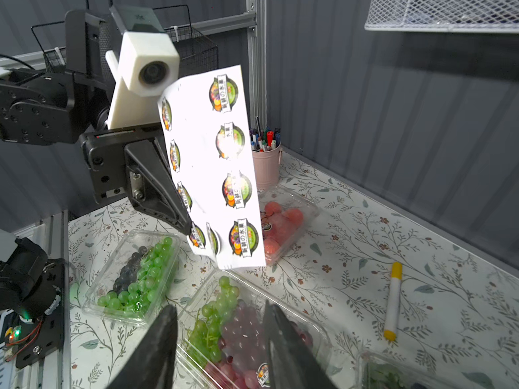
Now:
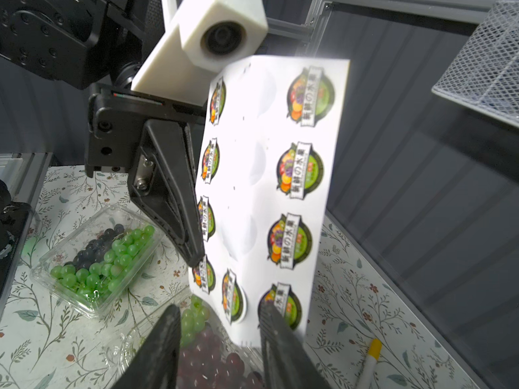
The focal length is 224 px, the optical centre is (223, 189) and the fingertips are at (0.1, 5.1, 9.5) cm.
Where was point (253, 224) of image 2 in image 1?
[212, 185]
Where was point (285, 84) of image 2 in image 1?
[206, 90]
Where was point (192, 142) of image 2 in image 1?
[162, 149]
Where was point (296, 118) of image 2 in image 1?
[219, 109]
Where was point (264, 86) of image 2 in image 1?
[193, 95]
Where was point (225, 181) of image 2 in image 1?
[188, 165]
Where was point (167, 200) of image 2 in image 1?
[160, 199]
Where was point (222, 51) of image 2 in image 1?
[157, 80]
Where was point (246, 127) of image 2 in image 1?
[190, 125]
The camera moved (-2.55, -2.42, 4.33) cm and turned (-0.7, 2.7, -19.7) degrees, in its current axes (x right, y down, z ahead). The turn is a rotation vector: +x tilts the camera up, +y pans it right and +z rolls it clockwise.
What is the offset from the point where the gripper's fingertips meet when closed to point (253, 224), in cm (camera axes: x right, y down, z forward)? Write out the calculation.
Same point in image 1: (212, 185)
Lens distortion: small
Without the rotation = (212, 185) rotated by (0.7, -2.7, 19.7) degrees = (204, 177)
Disparity in x = 204 - 253 = -49 px
Pixels from centre = 204 - 223 = -19 px
Depth = (focal length · move right - pixels from centre · move ahead) / disparity = (224 · (-2.55) - (-19) · 4.33) / (-49) = (-571.2 - (-82.27)) / (-49) = -488.93 / (-49) = 10.0 cm
Right of the camera ≈ 1.3 cm
Down from the camera ≈ 1.4 cm
From the fingertips = (right, down, depth) - fingertips = (1.3, 1.4, 10.0) - (0.1, 5.1, 9.5) = (1.2, -3.7, 0.5) cm
If I closed now, would that point be between the fingertips? no
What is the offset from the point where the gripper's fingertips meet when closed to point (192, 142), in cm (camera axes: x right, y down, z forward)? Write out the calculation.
Same point in image 1: (162, 149)
Lens distortion: small
Without the rotation = (162, 149) rotated by (0.7, -2.7, 19.7) degrees = (168, 125)
Disparity in x = 168 - 192 = -24 px
Pixels from centre = 168 - 223 = -55 px
Depth = (focal length · move right - pixels from centre · move ahead) / disparity = (224 · (-2.55) - (-55) · 4.33) / (-24) = (-571.2 - (-238.15)) / (-24) = -333.05 / (-24) = 13.9 cm
Right of the camera ≈ -1.9 cm
Down from the camera ≈ -2.7 cm
From the fingertips = (right, down, depth) - fingertips = (-1.9, -2.7, 13.9) - (0.1, 5.1, 9.5) = (-2.0, -7.8, 4.4) cm
If I closed now, would that point be between the fingertips? no
